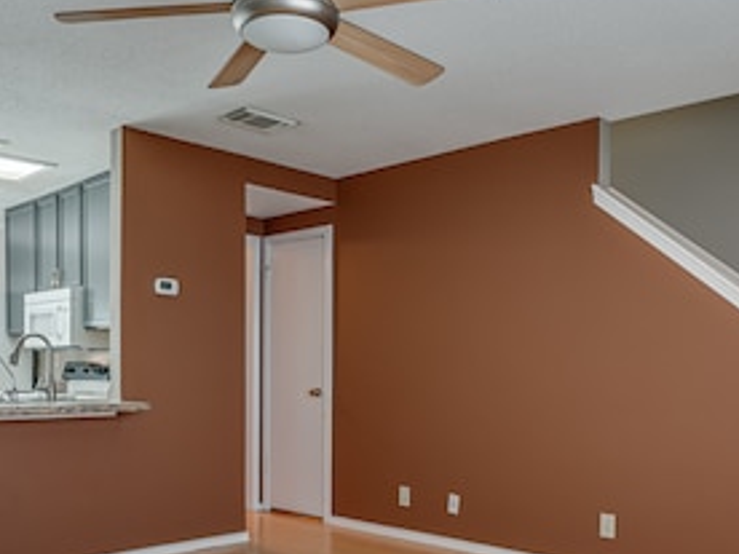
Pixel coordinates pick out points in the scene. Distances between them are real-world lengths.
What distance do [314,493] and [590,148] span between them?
3.04 metres

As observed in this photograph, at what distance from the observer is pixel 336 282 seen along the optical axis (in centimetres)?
562

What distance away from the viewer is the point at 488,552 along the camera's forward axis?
458 centimetres

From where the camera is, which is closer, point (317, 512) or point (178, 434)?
point (178, 434)

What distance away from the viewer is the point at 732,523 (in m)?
3.74

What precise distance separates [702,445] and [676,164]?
2.11 metres

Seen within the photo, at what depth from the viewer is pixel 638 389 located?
4.12 meters

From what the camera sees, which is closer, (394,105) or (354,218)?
(394,105)

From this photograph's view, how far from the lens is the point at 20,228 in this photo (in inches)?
250

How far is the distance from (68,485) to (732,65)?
3809 mm

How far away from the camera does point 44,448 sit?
3.95 meters

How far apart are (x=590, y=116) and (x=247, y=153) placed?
2054mm

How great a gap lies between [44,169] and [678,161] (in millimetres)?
4200

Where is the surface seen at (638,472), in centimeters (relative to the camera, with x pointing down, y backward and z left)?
(103, -406, -140)

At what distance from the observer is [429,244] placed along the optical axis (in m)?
5.11

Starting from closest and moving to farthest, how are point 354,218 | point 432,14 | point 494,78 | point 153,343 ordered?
point 432,14, point 494,78, point 153,343, point 354,218

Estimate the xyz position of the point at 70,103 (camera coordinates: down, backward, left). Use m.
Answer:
(-0.86, -4.01, 1.51)

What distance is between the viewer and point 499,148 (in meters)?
4.81

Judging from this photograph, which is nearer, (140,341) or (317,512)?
(140,341)

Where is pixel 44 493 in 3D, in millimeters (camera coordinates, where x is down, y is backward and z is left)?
(1135, -3919, 1698)

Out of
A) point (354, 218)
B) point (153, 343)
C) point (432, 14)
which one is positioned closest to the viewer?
point (432, 14)

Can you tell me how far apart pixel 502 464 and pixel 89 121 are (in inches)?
120

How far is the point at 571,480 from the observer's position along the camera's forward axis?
430cm
